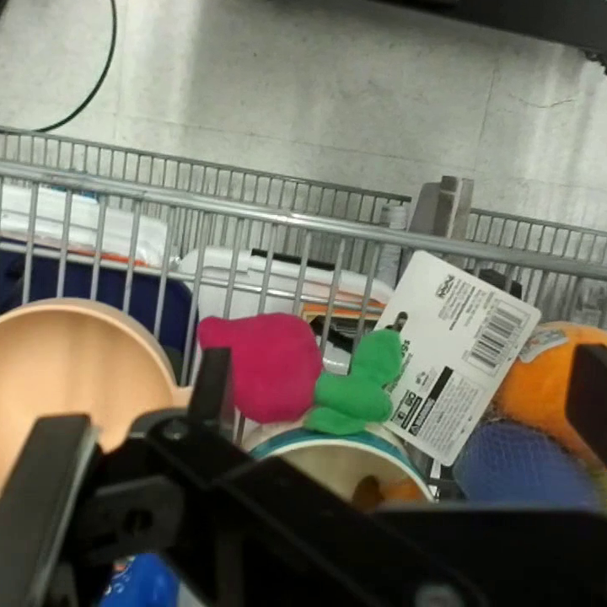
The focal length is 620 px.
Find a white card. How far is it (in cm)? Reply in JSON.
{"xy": [464, 325], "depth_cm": 34.3}
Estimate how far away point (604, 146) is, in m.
1.035
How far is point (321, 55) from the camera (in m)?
1.005
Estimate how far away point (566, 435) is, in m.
0.326
